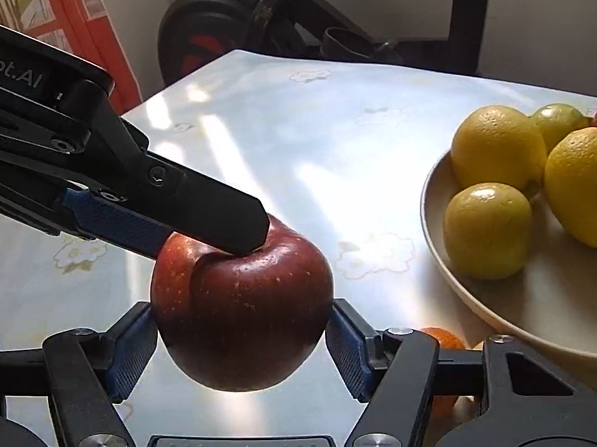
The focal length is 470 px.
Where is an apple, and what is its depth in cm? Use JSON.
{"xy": [241, 313], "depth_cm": 11.4}
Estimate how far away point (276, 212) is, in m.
0.316
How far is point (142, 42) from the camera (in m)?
1.311
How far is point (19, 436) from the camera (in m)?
0.056
